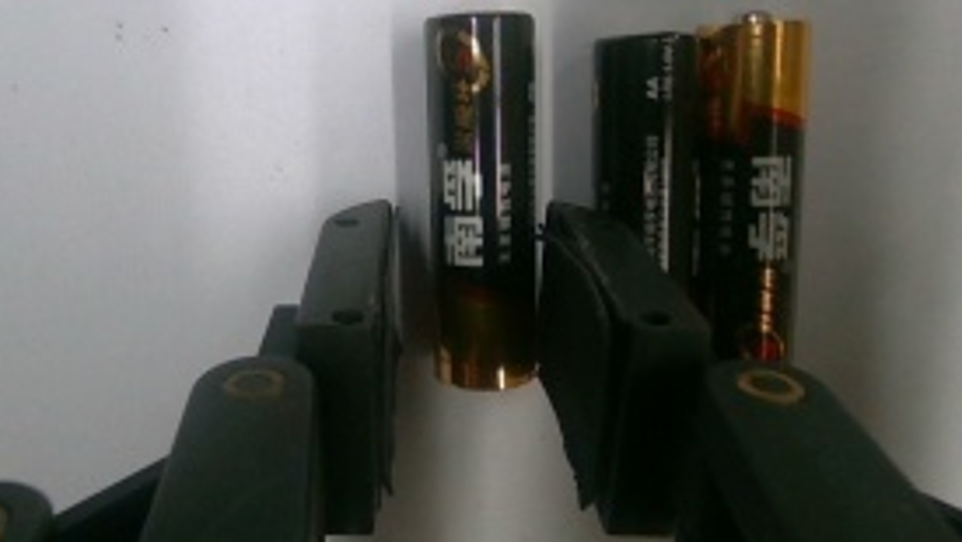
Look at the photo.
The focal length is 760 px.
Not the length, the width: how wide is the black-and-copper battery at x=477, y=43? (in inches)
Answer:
0.5 inches or so.
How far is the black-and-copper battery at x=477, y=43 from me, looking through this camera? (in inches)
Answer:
That's 3.2 inches.
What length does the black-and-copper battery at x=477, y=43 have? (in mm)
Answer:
My estimate is 42 millimeters.
